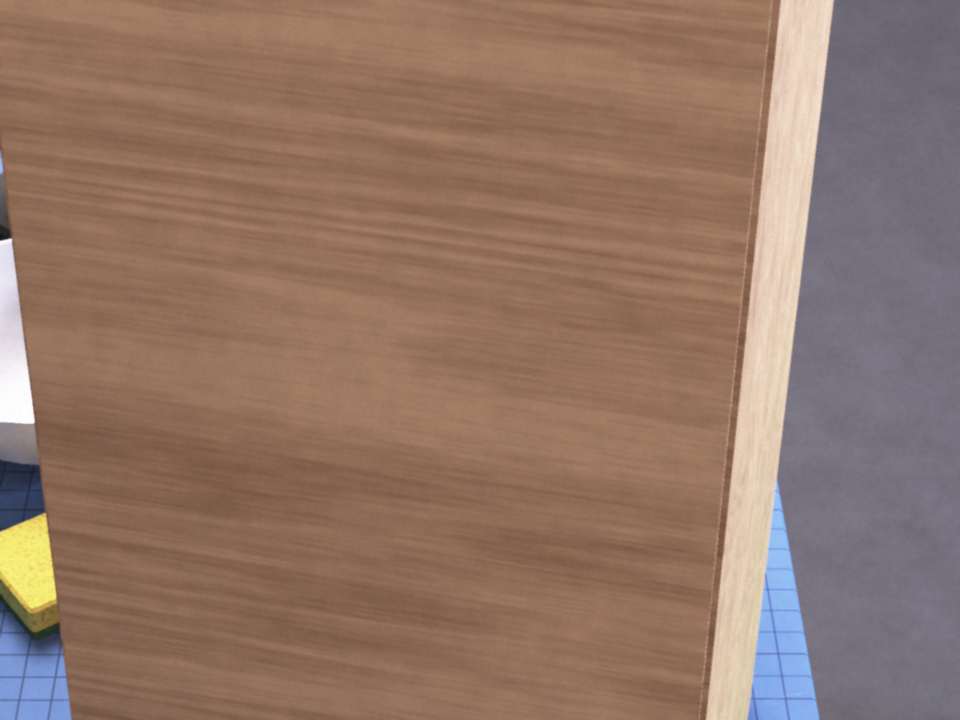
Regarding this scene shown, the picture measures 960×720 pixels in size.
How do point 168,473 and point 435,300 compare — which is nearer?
point 435,300

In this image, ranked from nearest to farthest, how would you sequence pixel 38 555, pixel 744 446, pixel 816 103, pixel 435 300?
1. pixel 435 300
2. pixel 744 446
3. pixel 816 103
4. pixel 38 555

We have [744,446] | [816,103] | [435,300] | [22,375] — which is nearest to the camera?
[435,300]

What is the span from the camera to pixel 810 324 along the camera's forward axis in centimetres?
278.6

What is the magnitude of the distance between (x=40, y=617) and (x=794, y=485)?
131.5cm

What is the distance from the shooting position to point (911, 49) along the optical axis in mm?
3284

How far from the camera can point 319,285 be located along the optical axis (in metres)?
0.845

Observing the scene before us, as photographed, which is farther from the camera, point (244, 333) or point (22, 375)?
point (22, 375)

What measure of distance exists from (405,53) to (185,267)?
12.7 centimetres

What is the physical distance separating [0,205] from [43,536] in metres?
0.340

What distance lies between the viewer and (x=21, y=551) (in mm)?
1415

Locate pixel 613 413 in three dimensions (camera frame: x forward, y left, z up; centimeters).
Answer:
(85.0, -4.7, -1.9)

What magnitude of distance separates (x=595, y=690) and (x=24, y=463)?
25.35 inches

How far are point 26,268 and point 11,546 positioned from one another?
57.7 cm

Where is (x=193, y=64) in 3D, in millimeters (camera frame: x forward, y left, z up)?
(801, 95, 98)

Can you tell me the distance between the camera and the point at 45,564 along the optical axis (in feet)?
4.615

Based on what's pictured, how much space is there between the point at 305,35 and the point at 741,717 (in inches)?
23.50

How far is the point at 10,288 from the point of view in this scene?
1.592 m

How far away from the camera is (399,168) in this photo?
0.807 meters

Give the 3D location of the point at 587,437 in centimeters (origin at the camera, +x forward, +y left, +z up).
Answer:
(85.9, -3.8, -2.8)

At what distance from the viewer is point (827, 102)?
3.172 m

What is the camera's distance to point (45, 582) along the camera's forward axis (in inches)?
54.91

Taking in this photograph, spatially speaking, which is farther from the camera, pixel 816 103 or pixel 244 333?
pixel 816 103
